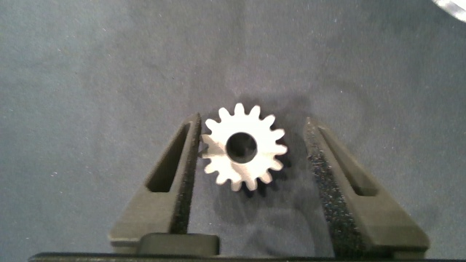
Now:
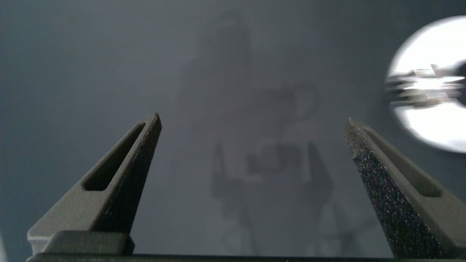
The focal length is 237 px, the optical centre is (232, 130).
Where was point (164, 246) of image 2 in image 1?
out of view
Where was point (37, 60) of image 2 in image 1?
out of view
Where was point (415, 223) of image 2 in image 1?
on the gripper
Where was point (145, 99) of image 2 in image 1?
out of view
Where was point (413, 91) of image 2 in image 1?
out of view
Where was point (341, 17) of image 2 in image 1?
out of view
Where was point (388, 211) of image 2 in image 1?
on the gripper
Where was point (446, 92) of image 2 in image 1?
out of view
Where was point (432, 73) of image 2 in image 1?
out of view
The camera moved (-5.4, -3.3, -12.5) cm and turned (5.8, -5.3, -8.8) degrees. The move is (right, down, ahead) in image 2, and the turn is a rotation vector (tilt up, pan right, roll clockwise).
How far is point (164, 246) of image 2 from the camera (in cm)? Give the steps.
In image 1: out of view, so can't triangulate
Depth ≈ 27.9 cm
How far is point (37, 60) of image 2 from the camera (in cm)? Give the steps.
In image 1: out of view, so can't triangulate
Depth ≈ 31.3 cm
